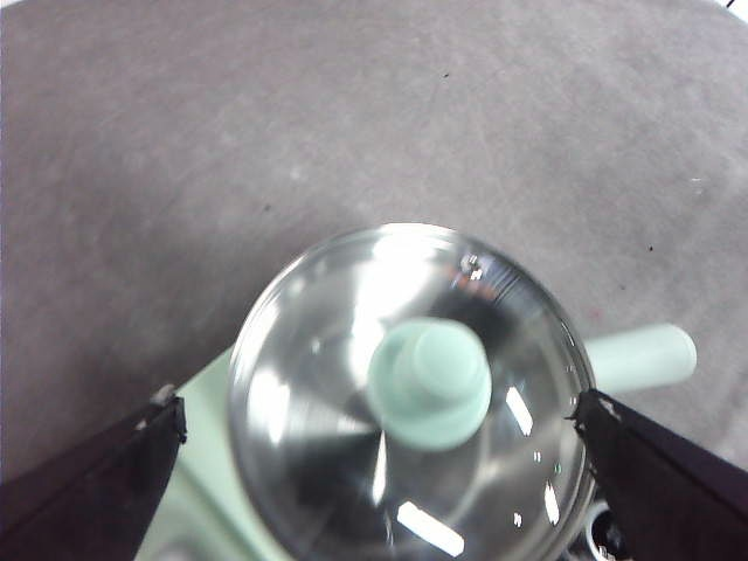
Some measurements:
Input: How far is it from the fingertips to the lid? Roughly is fine. Answer in a sentence.
Output: It's 6 cm.
